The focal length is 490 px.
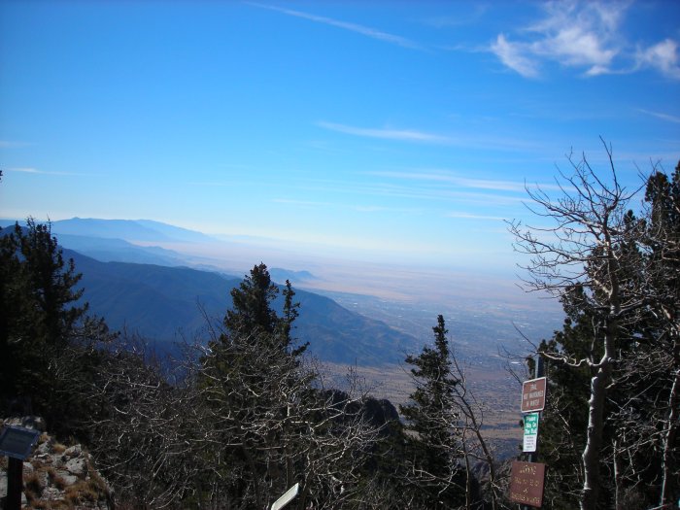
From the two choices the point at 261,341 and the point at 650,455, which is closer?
the point at 650,455

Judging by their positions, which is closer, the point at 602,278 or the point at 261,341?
the point at 602,278

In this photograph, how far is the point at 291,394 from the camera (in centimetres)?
1047

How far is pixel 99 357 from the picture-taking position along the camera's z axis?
65.6 feet

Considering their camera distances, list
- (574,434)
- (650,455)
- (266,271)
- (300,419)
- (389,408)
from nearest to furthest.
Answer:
(300,419)
(650,455)
(574,434)
(266,271)
(389,408)

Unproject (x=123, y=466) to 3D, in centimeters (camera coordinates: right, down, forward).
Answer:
(-529, 519, 1202)

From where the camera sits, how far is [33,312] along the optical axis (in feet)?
60.4

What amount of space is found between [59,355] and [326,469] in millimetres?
16716

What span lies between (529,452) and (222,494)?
9.04m

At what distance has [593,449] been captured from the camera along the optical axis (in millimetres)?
6023

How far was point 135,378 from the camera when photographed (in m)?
11.9

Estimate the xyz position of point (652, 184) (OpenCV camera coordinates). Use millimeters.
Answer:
(5760, -1308, 9055)

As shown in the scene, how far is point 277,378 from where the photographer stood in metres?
10.8

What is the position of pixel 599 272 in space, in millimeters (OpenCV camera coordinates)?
(3534, 238, 6676)

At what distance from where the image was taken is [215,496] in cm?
1189

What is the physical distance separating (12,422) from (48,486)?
3.18 m

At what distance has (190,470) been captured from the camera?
34.2 feet

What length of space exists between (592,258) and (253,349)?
25.0 ft

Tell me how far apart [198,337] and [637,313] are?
33.8 feet

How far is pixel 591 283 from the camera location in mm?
6727

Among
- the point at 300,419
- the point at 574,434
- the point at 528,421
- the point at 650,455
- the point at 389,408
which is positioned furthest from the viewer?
the point at 389,408

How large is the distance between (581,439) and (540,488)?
35.7ft
